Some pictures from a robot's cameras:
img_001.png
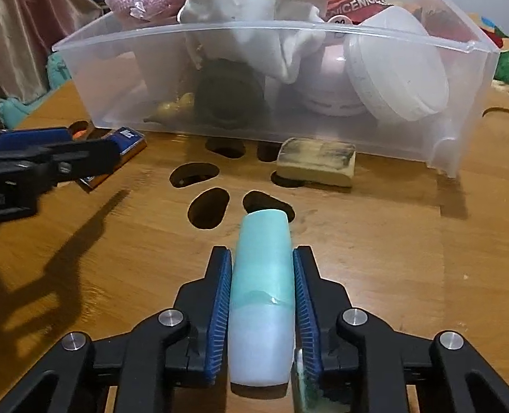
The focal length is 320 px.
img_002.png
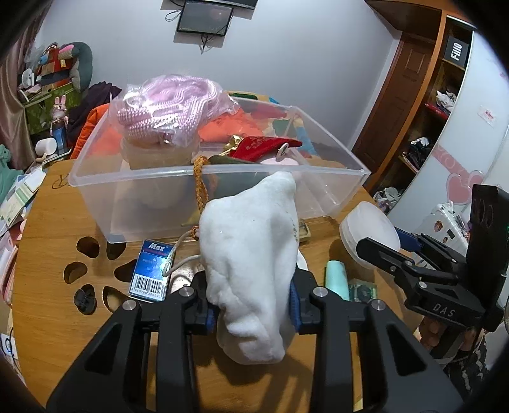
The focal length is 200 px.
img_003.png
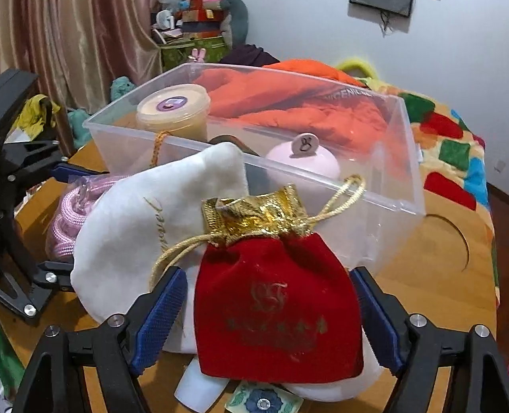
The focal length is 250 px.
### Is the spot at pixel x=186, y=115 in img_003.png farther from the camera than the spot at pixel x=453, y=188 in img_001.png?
yes

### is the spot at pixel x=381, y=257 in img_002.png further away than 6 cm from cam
yes

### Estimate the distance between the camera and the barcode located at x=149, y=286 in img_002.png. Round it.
11 cm

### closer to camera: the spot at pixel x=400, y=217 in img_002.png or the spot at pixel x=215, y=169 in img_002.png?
the spot at pixel x=215, y=169 in img_002.png

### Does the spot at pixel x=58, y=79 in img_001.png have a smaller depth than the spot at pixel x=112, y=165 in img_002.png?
no

